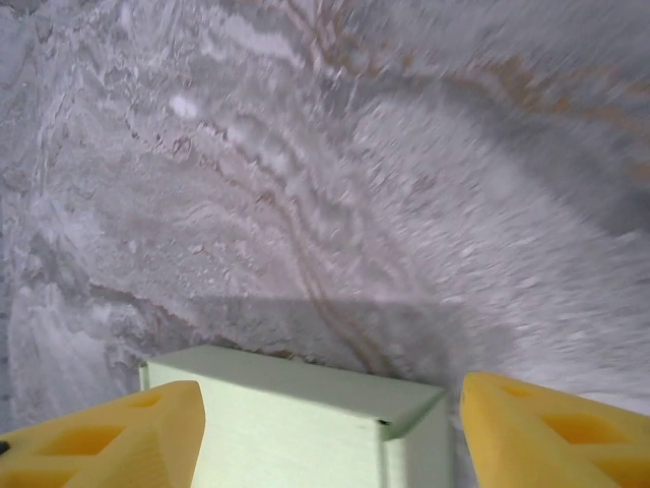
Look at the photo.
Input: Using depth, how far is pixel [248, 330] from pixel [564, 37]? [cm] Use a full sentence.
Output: As the crow flies, pixel [248, 330] to pixel [564, 37] is 18.7 centimetres.
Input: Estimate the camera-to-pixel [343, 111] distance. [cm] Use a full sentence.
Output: The range from the camera to pixel [343, 111] is 17.3 centimetres.
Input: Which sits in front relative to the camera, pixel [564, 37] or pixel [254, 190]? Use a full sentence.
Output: Between pixel [564, 37] and pixel [254, 190], the one that comes first in depth is pixel [564, 37].
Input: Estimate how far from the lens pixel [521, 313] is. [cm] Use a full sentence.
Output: Measured from the camera, pixel [521, 313] is 13.1 centimetres away.
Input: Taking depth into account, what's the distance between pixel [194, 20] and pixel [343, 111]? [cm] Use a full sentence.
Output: The segment joining pixel [194, 20] and pixel [343, 111] has a length of 13.6 centimetres.
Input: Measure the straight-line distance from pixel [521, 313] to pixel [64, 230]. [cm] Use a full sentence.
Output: Measured in 3D, the distance from pixel [521, 313] to pixel [64, 230] is 40.9 centimetres.
